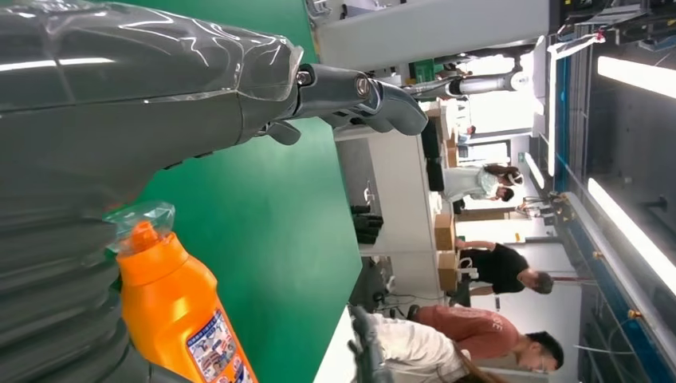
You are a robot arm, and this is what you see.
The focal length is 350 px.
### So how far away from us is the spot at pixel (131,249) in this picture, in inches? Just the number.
10.5

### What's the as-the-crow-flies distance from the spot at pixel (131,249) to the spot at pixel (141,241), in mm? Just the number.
10

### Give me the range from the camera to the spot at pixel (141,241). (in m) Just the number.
0.270

